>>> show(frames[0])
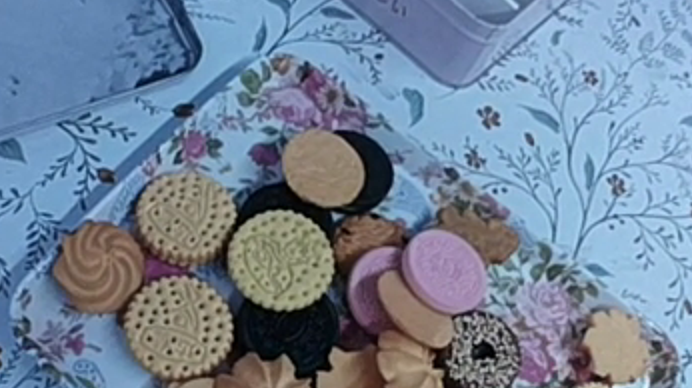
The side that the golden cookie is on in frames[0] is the left.
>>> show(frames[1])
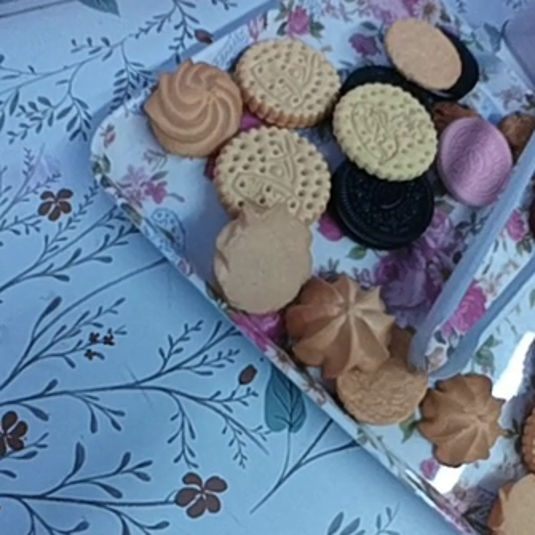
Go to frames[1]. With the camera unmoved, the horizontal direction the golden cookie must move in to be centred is left.
